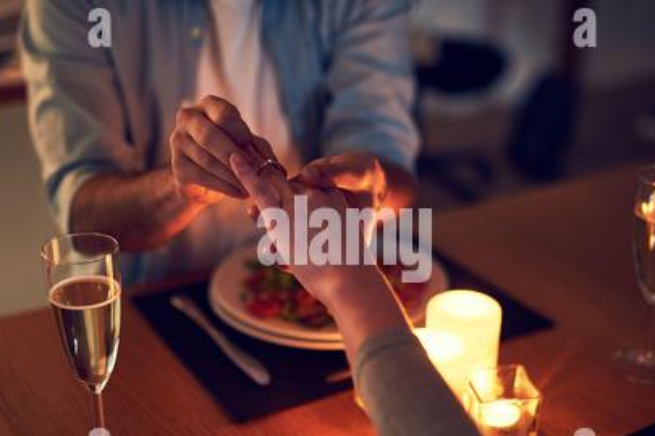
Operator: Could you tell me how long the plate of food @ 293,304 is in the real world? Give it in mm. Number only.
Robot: 262
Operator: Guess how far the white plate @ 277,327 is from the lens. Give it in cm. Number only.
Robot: 142.9
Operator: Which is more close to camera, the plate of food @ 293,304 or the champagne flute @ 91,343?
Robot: champagne flute
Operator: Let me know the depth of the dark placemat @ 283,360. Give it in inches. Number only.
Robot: 55.9
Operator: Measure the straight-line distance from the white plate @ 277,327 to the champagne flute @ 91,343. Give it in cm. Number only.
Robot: 27.6
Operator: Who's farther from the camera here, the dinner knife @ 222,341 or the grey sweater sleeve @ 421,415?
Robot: dinner knife
